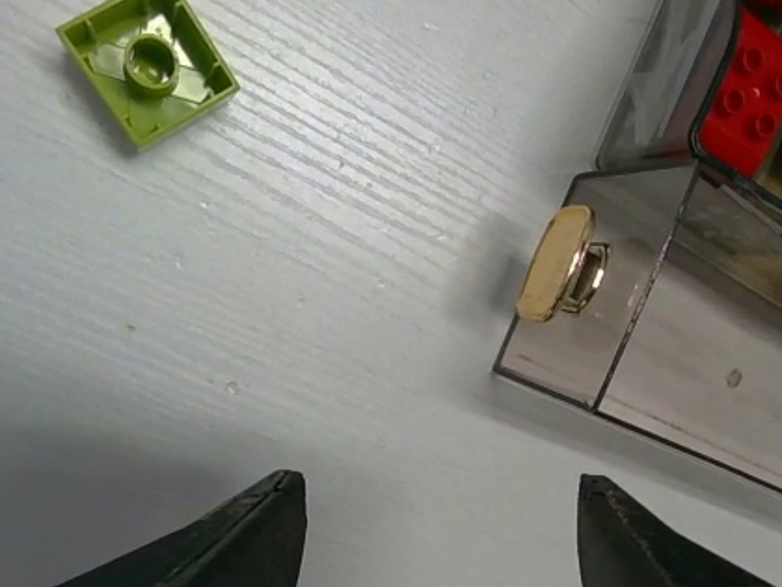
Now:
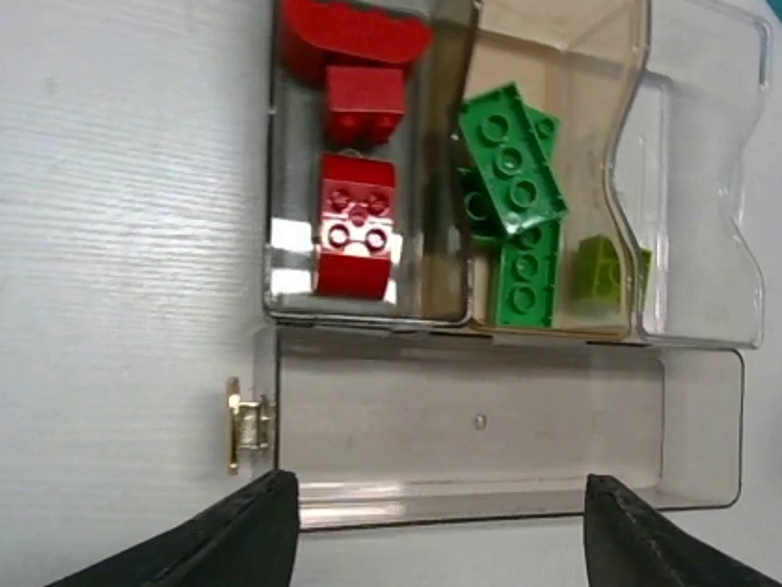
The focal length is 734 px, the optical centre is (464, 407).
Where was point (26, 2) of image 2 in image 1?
out of view
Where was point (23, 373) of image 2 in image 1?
[331, 98]
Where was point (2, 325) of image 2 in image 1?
[333, 29]
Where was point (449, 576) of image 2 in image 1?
hidden
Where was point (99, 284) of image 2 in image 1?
[451, 34]
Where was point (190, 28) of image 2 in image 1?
out of view
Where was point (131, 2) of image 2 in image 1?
out of view
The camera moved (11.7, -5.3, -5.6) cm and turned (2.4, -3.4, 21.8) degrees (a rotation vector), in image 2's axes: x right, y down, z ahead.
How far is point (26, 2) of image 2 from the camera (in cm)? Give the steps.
Match in image 1: out of view, so can't triangulate
Estimated depth: about 28.6 cm
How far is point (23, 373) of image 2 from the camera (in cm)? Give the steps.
Match in image 1: (331, 98)
Lens distortion: small
Corrected for the turn = (331, 98) rotated by (-2.4, 3.4, -21.8) degrees = (280, 198)
Disparity in x = 280 - 23 = 257 px
Pixels from centre = 280 - 464 = -184 px
Depth = (focal length * move right - pixels from centre * move ahead) / disparity = (734 * 11.7 - (-184) * (-5.6)) / 257 = (8587.8 - 1030.4) / 257 = 7557.4 / 257 = 29.4 cm
